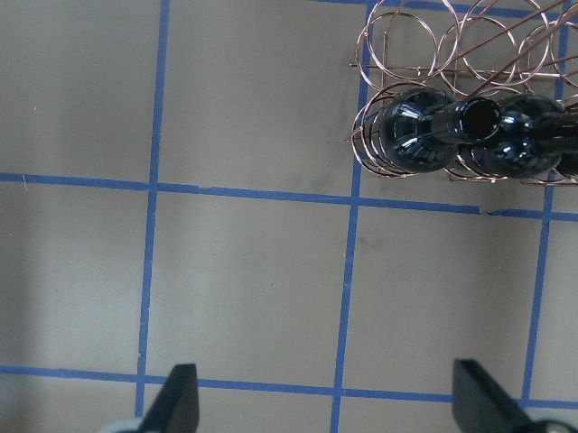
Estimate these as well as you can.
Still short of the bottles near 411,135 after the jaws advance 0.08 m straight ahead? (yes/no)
Yes.

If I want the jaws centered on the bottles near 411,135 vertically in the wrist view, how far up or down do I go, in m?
Up 0.106 m.

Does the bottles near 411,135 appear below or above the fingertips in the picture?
Above.

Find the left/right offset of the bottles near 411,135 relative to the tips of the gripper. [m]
Right 0.082 m.

